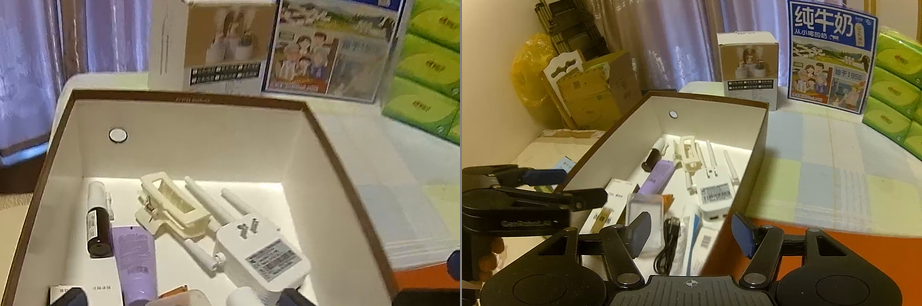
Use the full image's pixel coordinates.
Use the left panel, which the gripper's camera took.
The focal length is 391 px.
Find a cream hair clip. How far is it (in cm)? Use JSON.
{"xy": [172, 208], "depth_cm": 38.1}
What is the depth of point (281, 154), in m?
0.44
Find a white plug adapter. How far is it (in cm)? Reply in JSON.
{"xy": [264, 258], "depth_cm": 34.4}
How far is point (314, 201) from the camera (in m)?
0.37
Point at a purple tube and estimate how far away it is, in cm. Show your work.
Position in the image: (134, 265)
Edge pixels: (118, 274), (156, 268)
Apparent span = √((156 - 118)² + (274 - 268)²) = 38 px
Physical span ≈ 3.4 cm
Distance = focal length · physical span / apparent span = 391 · 3.4 / 38 = 35.0 cm
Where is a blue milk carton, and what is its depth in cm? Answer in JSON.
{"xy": [340, 25], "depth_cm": 55.3}
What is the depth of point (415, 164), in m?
0.53
